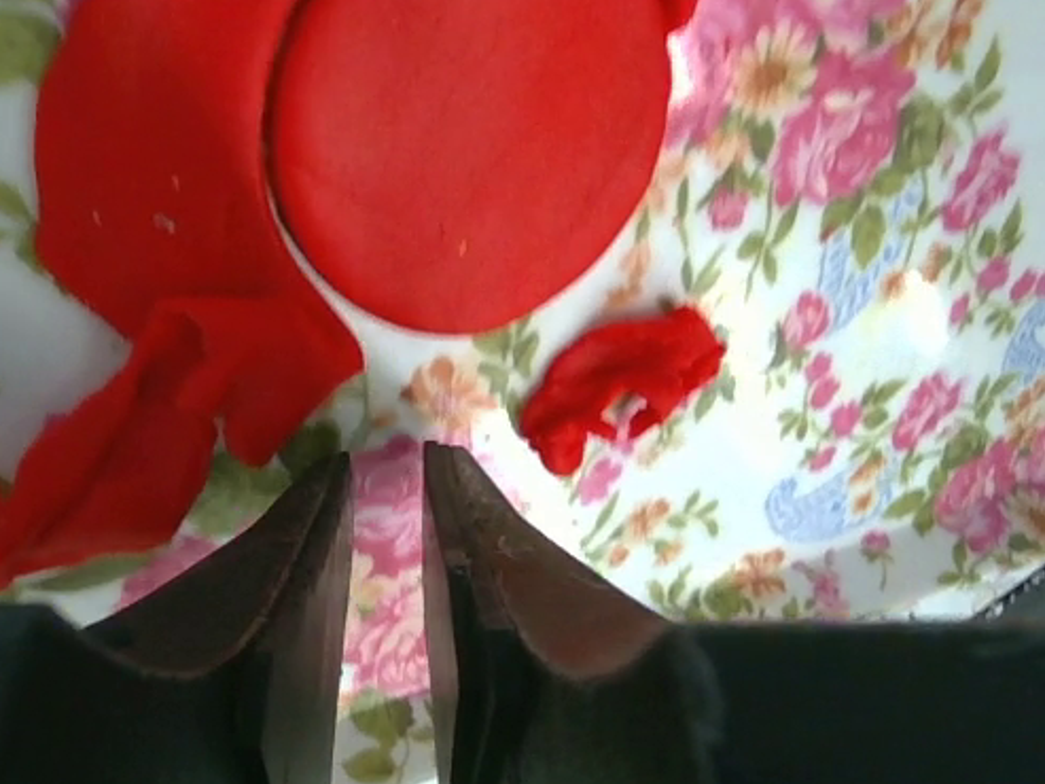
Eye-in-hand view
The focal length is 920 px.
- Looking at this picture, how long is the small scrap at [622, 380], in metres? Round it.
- Best guess, 0.04 metres.
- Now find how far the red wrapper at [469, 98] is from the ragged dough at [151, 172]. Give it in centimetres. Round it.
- That's roughly 4 centimetres.
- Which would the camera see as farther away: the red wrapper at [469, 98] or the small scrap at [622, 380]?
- Farther: the small scrap
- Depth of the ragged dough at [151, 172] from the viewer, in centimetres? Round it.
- I'd say 12 centimetres.
